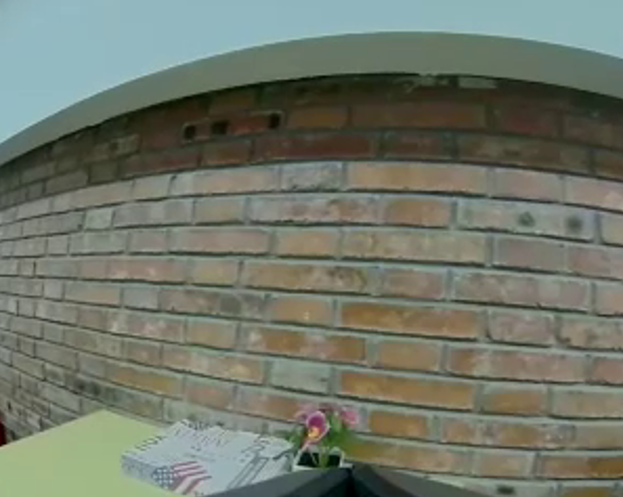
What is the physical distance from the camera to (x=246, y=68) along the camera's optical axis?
0.54 metres

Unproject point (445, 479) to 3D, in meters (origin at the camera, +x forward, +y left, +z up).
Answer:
(0.406, -0.219, -0.378)

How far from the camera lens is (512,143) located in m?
0.47

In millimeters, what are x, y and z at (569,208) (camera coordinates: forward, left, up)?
(424, -409, 84)

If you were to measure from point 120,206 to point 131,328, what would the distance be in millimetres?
276

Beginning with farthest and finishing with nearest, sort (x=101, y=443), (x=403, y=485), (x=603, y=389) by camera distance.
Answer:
(x=101, y=443) > (x=603, y=389) > (x=403, y=485)

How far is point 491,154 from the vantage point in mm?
475

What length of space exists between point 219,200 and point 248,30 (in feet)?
0.97

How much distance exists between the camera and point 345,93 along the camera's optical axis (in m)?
0.57

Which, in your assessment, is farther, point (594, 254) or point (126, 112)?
point (126, 112)

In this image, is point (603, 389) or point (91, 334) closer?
point (603, 389)

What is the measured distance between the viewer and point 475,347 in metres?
0.43

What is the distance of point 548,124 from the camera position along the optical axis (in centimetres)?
45.2

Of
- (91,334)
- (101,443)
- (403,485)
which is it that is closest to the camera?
(403,485)

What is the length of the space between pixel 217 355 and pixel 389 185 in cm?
43.2

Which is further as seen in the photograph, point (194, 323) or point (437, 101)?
point (194, 323)

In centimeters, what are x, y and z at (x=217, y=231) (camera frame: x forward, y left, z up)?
(60.5, 17.8, 3.4)

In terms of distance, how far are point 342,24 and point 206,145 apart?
34.7 centimetres

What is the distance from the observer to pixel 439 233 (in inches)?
18.96

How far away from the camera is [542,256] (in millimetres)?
426

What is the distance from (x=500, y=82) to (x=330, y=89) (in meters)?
0.30

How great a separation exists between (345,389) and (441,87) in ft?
1.79

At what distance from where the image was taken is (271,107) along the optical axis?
2.006 ft
